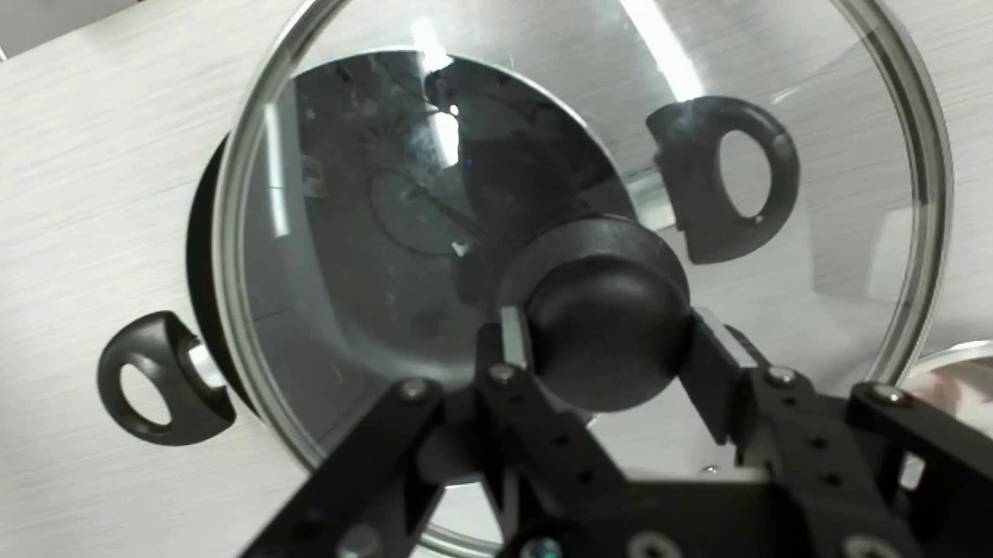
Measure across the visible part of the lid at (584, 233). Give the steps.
True span: about 24.6 cm
Endpoints: (215, 233), (946, 233)
Span in pixels = 946 - 215 = 731 px
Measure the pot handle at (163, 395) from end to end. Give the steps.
True span: about 7.7 cm
Endpoints: (123, 328), (192, 443)
Span in pixels = sqrt((192 - 123)^2 + (443 - 328)^2) = 134 px
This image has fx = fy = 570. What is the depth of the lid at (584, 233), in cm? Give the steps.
Depth = focal length * true span / span in pixels = 570 * 24.6 / 731 = 19.2 cm
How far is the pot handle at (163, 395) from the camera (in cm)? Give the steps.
Depth = focal length * true span / span in pixels = 570 * 7.7 / 134 = 32.8 cm
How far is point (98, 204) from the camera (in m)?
0.411
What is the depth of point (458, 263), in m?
0.202
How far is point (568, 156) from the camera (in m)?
0.194
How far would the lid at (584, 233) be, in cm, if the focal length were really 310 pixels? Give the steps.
Depth = focal length * true span / span in pixels = 310 * 24.6 / 731 = 10.4 cm
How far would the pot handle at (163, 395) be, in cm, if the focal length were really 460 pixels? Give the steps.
Depth = focal length * true span / span in pixels = 460 * 7.7 / 134 = 26.4 cm
